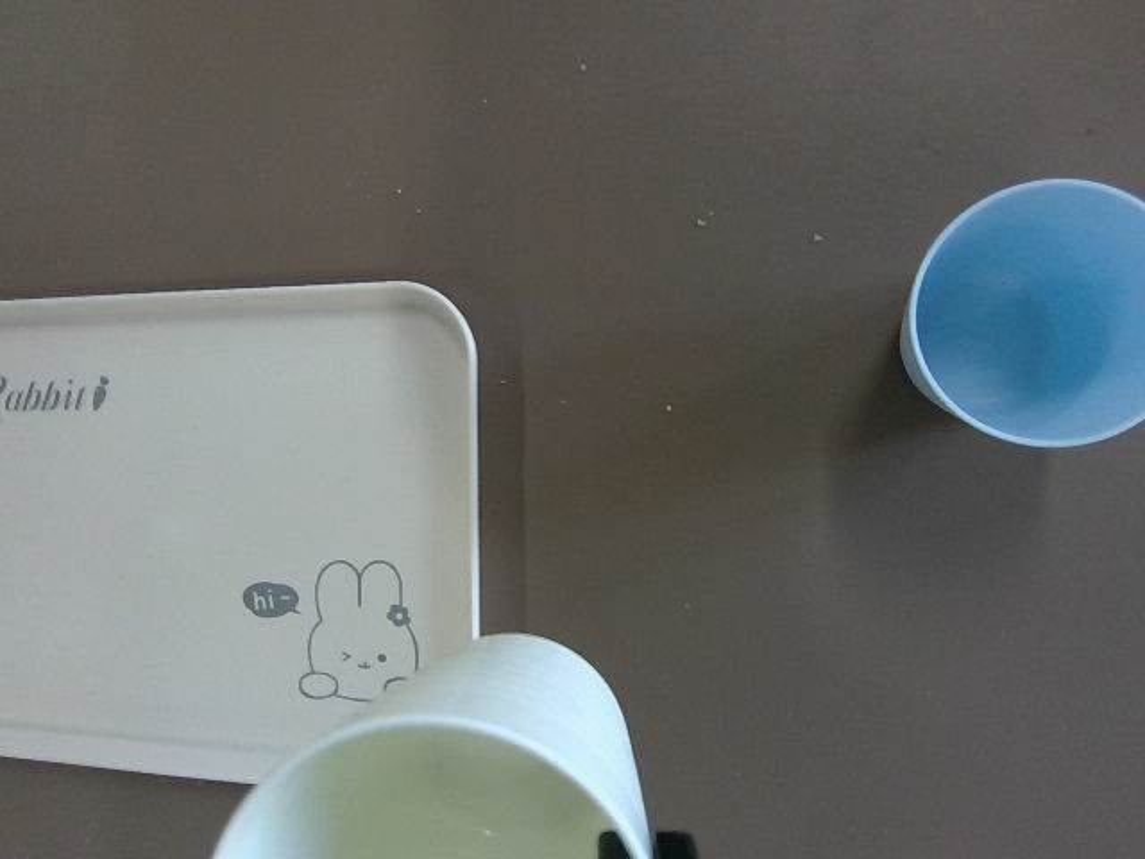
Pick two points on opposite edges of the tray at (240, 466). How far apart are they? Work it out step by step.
Actual span ≈ 22.5 cm
Edges: (238, 290), (238, 781)
Apparent span = 781 − 290 = 491 px
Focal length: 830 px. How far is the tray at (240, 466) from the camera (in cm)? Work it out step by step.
Distance from the camera = focal length × actual span ÷ apparent span = 830 × 22.5 ÷ 491 = 38.0 cm
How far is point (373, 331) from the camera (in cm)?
36.7
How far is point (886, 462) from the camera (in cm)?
32.2
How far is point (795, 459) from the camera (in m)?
0.329
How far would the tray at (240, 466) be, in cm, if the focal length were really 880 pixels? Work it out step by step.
Distance from the camera = focal length × actual span ÷ apparent span = 880 × 22.5 ÷ 491 = 40.3 cm
